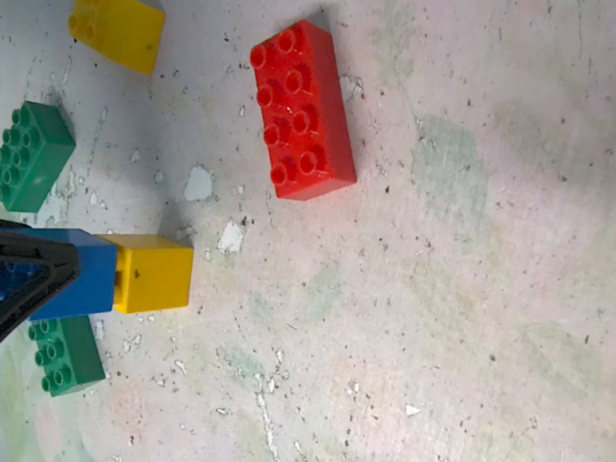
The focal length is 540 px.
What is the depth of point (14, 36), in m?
0.37
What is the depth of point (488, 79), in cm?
21.1
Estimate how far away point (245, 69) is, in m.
0.27
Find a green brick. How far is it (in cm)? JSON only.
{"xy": [37, 146], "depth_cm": 33.8}
